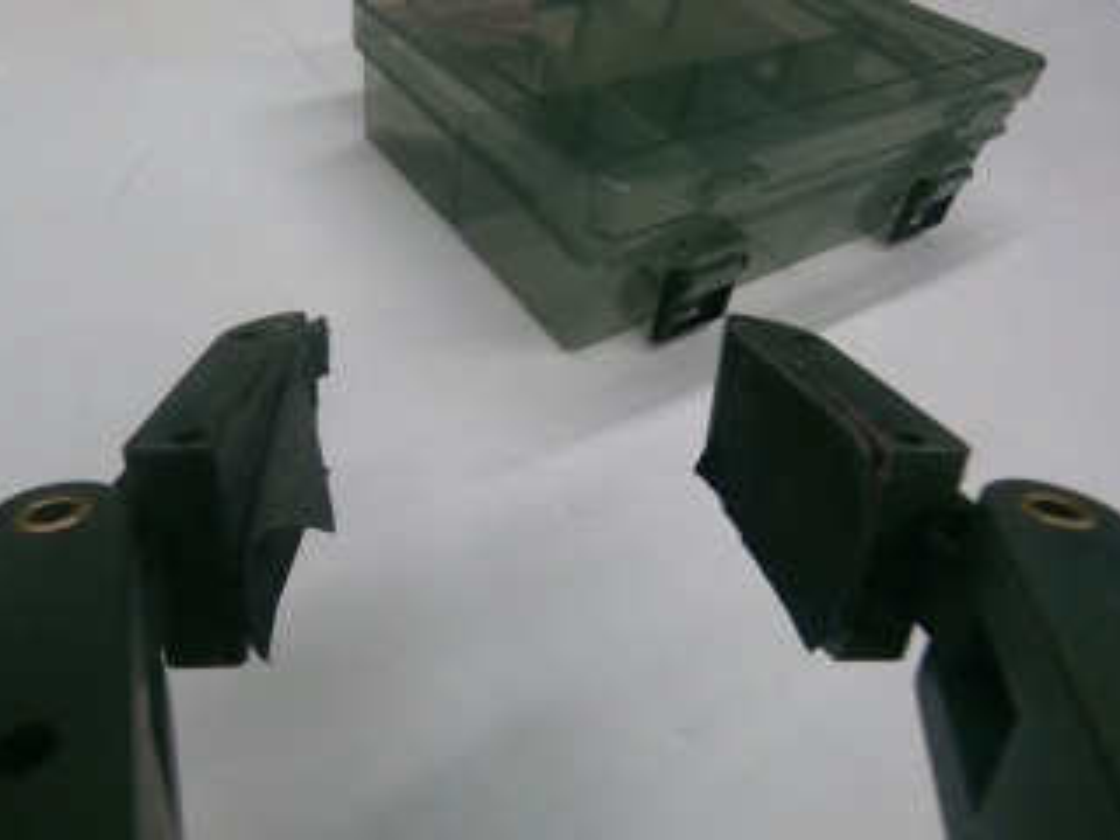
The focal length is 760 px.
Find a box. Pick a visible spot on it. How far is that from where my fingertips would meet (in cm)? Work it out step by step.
Where the fingertips would meet: pixel (510, 387), depth ≈ 10.8 cm
Box: pixel (614, 211), depth ≈ 18.0 cm
Ahead = object depth − fingertip depth = 18.0 − 10.8 = 7.2 cm
Right of the fingertips ≈ 2.8 cm
Down from the fingertips ≈ -4.5 cm
Distance = √(ahead² + right² + down²) = √(7.2² + 2.8² + (-4.5)²) = 8.9 cm
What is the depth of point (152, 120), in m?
0.263
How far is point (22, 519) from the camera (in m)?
0.072
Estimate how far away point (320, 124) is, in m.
0.276
